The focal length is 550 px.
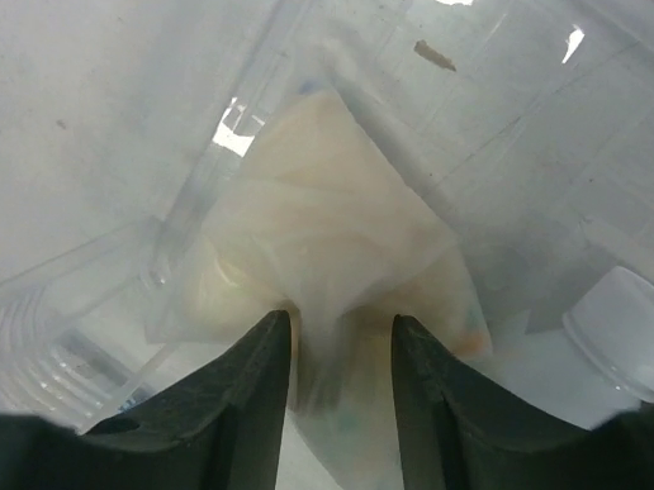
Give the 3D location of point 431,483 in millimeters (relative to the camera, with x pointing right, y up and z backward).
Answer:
(16, -36, -82)

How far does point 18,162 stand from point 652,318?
0.204 metres

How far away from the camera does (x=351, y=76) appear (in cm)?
15.5

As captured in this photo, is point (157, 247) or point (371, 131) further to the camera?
point (157, 247)

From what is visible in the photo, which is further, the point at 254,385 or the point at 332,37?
the point at 332,37

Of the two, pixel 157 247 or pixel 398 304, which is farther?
pixel 157 247

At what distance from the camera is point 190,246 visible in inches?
7.41

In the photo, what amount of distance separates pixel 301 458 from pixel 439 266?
0.338 ft

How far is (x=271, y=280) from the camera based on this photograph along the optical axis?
0.491ft

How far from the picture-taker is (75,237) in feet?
0.657

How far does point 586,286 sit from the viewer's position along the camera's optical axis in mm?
156

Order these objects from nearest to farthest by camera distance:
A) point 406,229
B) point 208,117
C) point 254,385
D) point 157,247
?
point 254,385
point 406,229
point 208,117
point 157,247

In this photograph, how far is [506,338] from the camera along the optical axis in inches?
6.60

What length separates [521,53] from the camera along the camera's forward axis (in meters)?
0.141

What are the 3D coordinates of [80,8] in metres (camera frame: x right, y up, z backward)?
(-0.074, 0.071, -0.169)

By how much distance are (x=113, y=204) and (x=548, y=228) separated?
0.463 feet

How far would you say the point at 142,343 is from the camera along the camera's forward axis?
20.9cm

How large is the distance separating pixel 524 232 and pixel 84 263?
15.3 centimetres

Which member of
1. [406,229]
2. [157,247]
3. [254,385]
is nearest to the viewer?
[254,385]

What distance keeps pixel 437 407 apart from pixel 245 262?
83 mm

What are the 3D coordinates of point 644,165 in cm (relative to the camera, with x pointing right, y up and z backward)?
(8.4, 2.1, -14.1)

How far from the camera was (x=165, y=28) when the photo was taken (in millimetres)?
164

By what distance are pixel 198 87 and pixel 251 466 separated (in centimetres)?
11.6
